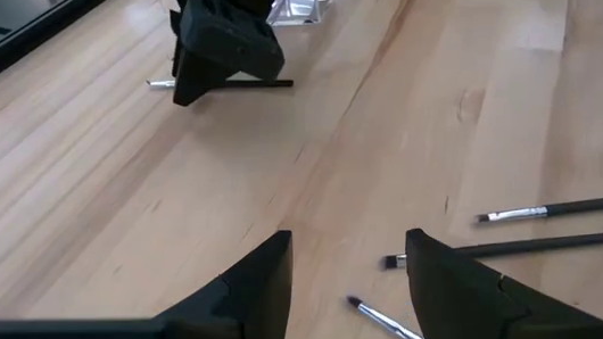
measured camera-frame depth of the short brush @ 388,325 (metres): 0.17
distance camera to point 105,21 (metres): 0.46
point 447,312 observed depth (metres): 0.08
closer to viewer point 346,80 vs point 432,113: point 432,113
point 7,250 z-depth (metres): 0.25
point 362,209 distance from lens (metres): 0.22
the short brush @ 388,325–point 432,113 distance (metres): 0.16
